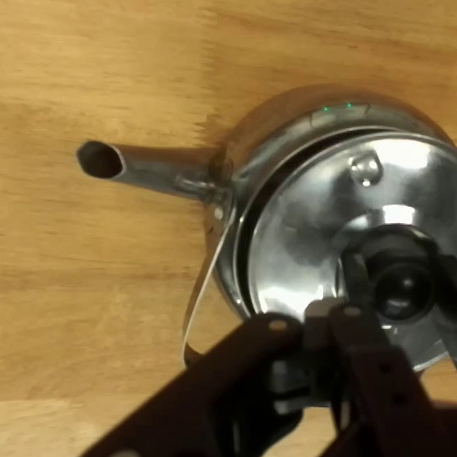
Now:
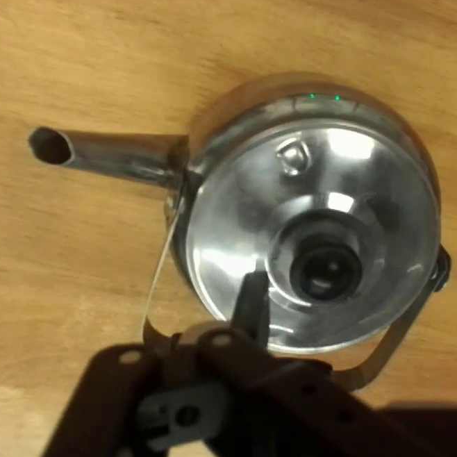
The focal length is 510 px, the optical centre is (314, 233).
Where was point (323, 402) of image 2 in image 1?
on the gripper
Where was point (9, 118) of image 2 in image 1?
[10, 105]
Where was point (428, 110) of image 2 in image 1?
[440, 29]
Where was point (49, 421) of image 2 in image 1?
[103, 429]
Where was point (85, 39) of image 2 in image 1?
[77, 6]
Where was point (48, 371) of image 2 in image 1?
[92, 375]
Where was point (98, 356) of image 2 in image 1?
on the gripper
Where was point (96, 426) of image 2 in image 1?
on the gripper
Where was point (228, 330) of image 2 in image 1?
on the gripper
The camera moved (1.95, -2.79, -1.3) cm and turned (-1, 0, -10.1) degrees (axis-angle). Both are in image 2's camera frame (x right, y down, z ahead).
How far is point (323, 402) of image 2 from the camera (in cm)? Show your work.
Same point in image 1: it moves with the camera, so can't triangulate
Estimated depth: about 8.8 cm
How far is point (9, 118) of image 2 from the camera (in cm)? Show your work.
Same point in image 1: (10, 105)
Lens distortion: small
Corrected for the turn = (10, 105) rotated by (1, 0, 10.1) degrees = (36, 44)
Shift in y = 44 - 118 = -74 px
Pixels from centre = 44 - 233 = -189 px
Depth = (focal length * move down - pixels from centre * move ahead) / shift = (510 * (-2.79) - (-189) * (-1.3)) / (-74) = (-1422.9 - 245.7) / (-74) = -1668.6 / (-74) = 22.5 cm
